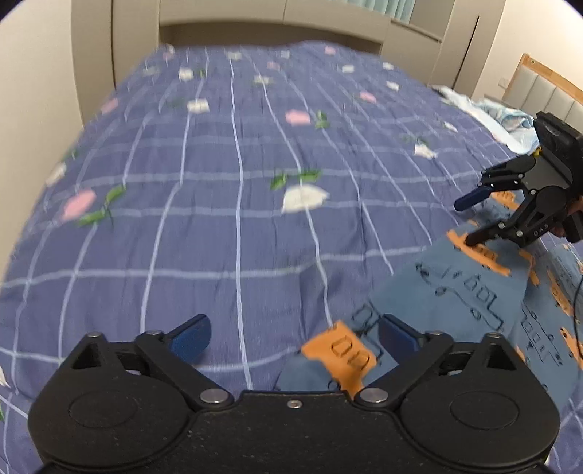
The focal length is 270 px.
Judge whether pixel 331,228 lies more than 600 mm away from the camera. no
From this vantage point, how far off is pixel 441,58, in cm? 145.4 cm
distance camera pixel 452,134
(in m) 0.519 m
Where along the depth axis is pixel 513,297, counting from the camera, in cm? 20.4 cm
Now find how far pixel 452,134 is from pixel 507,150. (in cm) 22.3 cm
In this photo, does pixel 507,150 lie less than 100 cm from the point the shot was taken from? yes
